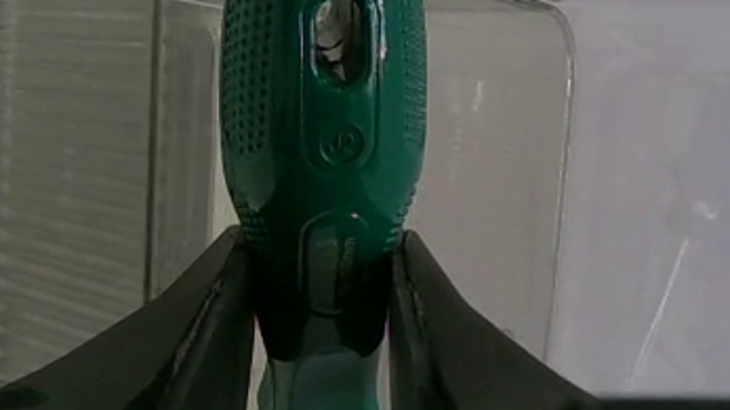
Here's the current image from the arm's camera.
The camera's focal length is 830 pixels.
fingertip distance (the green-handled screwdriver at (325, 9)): 5.1cm.
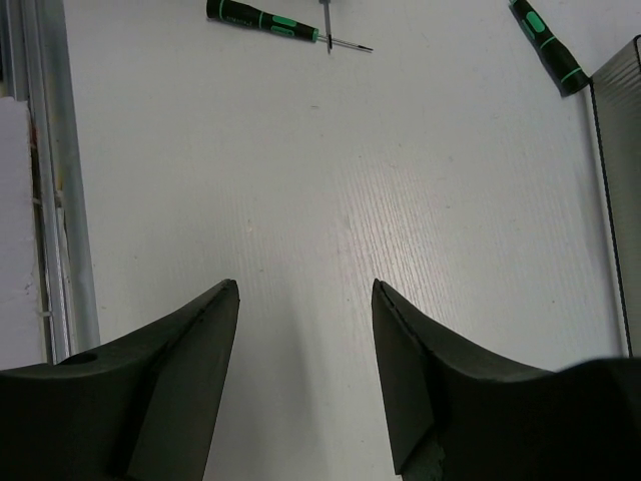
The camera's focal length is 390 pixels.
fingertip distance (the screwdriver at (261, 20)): 28.3cm.
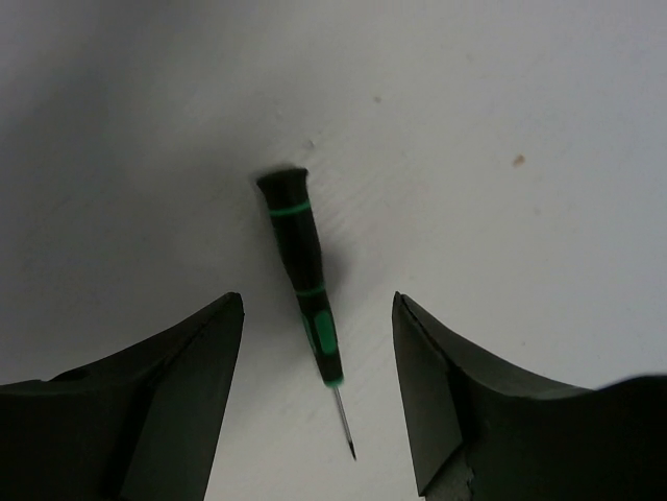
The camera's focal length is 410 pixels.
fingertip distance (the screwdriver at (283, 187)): 4.3cm.
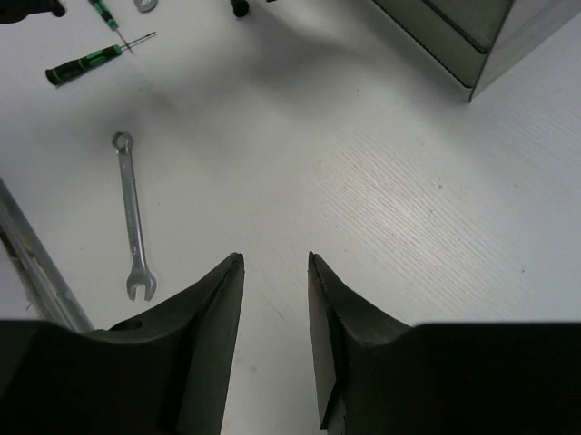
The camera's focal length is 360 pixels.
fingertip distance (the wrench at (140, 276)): 25.5cm.
